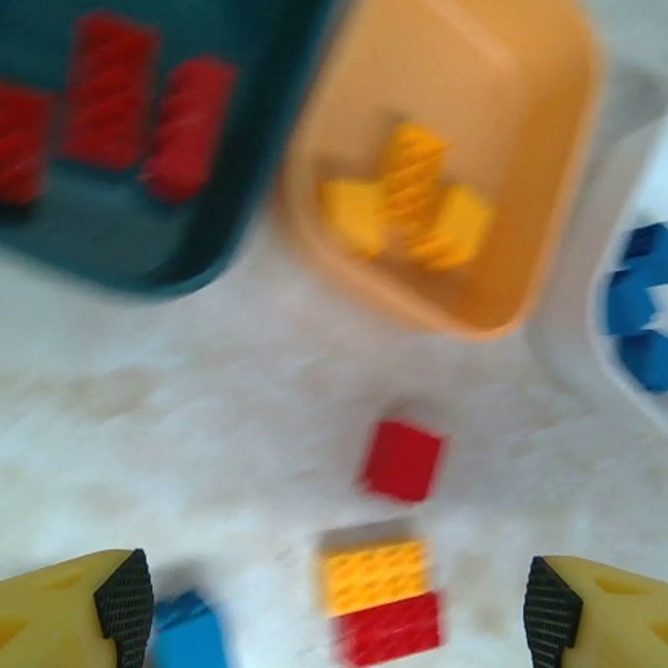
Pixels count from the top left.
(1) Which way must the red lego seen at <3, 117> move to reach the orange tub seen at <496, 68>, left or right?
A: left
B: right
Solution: B
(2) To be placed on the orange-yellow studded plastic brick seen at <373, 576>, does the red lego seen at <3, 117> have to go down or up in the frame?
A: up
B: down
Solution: B
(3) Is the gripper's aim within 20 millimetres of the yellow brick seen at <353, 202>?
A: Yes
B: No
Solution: A
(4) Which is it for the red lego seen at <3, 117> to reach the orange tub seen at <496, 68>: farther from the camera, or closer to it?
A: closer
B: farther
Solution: B
